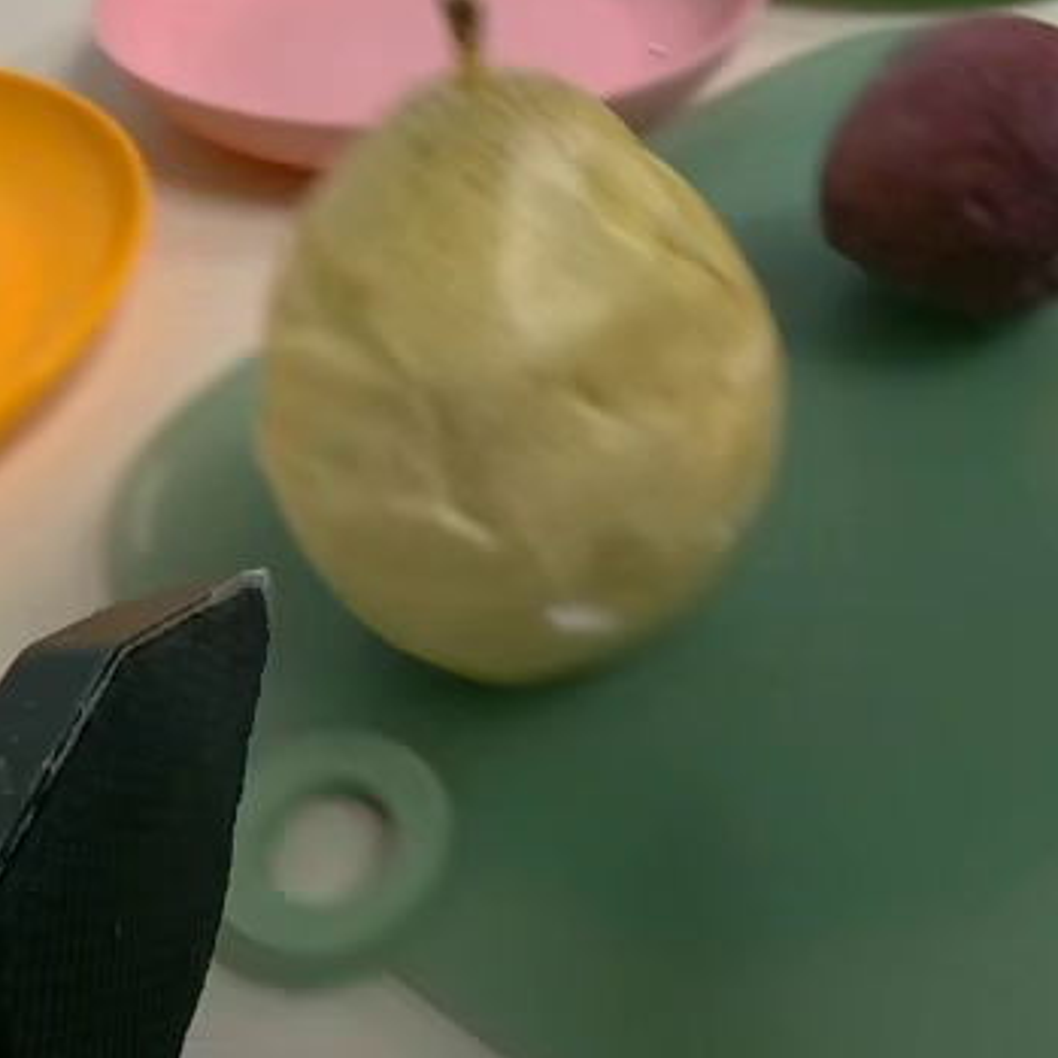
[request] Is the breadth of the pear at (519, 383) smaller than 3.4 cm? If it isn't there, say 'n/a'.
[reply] no
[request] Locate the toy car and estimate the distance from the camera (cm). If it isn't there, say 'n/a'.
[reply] n/a
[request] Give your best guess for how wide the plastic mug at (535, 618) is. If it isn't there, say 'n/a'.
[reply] n/a
